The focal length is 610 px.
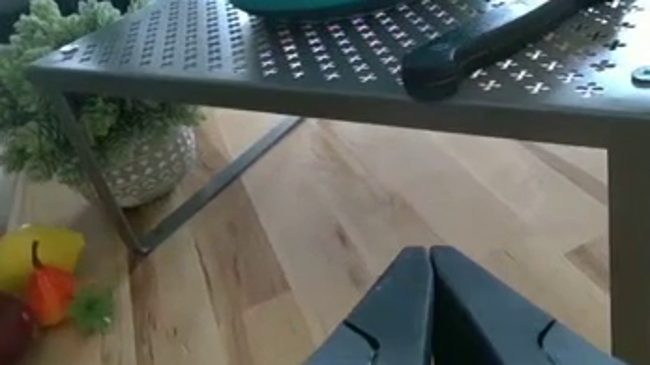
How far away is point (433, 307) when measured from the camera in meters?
0.08

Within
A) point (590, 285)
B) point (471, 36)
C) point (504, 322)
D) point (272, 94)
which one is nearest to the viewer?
point (504, 322)

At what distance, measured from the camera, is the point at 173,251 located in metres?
0.40

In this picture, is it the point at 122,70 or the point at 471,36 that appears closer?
the point at 471,36

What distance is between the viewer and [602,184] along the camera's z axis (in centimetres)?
34.6

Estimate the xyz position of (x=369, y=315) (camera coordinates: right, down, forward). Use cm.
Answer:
(0.6, 1.7, 7.6)

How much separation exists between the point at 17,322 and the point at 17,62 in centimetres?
15.4

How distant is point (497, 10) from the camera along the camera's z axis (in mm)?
218

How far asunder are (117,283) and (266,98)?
0.20 m

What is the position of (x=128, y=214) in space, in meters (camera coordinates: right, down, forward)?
(-0.141, 0.023, 0.453)

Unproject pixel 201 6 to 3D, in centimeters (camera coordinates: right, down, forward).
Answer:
(-7.2, -10.3, 35.9)

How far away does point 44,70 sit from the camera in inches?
12.95

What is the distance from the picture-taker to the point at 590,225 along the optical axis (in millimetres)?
320

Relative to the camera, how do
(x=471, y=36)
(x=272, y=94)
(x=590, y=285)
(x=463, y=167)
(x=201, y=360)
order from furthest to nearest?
(x=463, y=167), (x=201, y=360), (x=590, y=285), (x=272, y=94), (x=471, y=36)

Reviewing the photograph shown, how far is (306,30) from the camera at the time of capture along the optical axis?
11.09 inches

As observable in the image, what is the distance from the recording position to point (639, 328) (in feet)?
0.65

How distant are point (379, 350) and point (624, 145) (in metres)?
0.13

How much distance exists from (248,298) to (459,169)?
0.16 metres

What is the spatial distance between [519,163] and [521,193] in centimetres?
3.2

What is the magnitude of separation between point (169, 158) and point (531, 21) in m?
0.29

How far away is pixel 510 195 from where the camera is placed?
359 millimetres

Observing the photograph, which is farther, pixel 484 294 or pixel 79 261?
pixel 79 261
